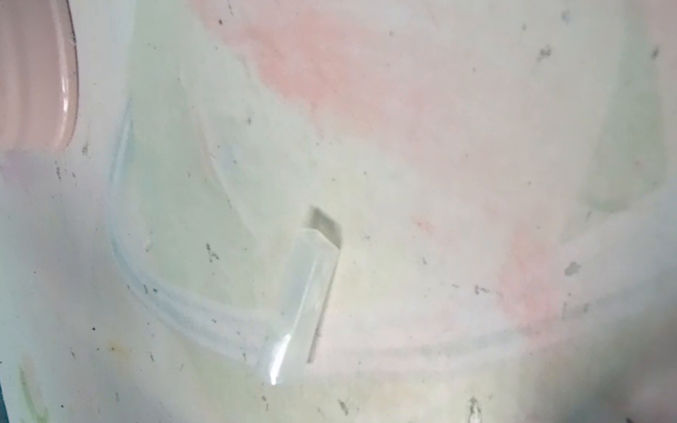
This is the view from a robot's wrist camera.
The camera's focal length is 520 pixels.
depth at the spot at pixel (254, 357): 18.0 cm
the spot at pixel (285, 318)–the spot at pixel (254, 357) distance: 2.6 cm
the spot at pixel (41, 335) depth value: 38.2 cm
